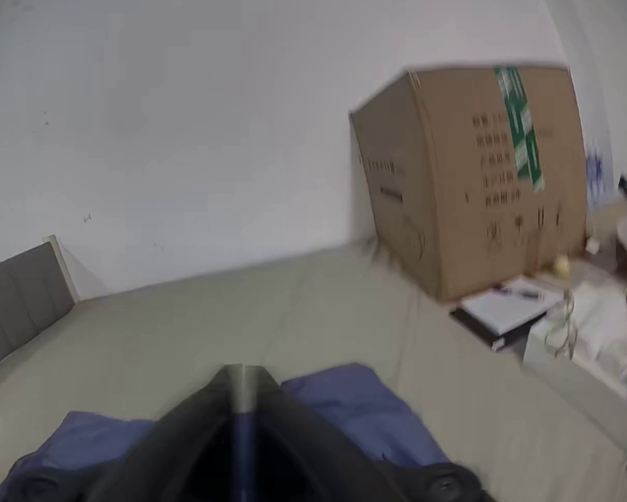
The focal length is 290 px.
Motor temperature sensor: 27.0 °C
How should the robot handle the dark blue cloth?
Pinch a fold and lift gently
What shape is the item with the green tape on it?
It is boxy, with flat sides and straight edges.
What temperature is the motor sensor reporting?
27.0 °C
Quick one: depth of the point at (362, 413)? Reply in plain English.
The distance from the camera to the point at (362, 413) is 40.2 cm.
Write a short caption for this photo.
Cardboard box beside a white wall
